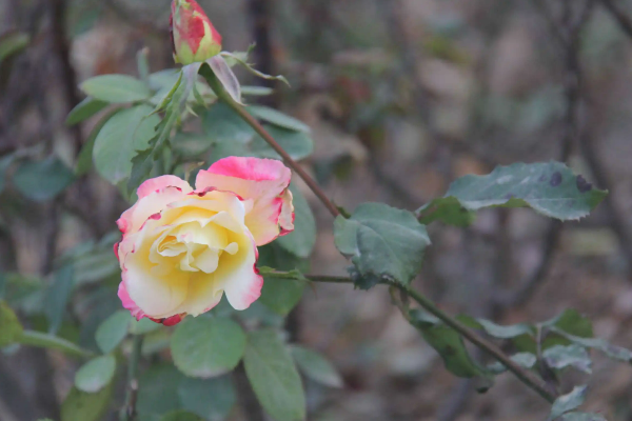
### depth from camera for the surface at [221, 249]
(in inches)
about 13.8in

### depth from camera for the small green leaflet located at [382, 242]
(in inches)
about 14.8in

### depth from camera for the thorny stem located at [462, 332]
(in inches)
about 16.0in

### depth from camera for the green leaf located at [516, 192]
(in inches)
about 15.7in

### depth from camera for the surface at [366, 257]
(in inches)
about 14.5in

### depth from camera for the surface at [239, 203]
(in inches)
about 13.6in

